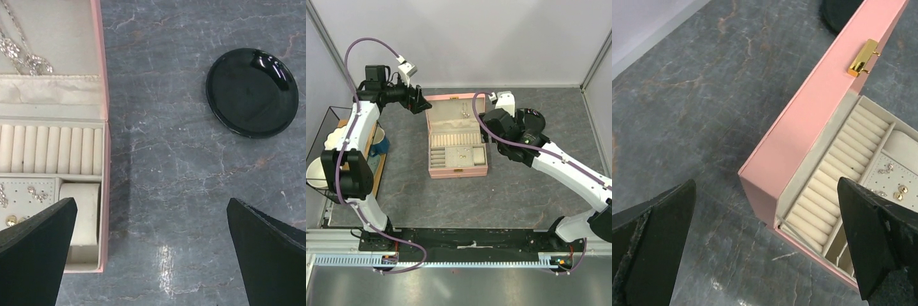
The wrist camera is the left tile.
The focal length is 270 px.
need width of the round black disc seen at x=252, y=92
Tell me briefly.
roughly 15.1cm

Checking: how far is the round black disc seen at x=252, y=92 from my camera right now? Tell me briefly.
Estimated at 43.1cm.

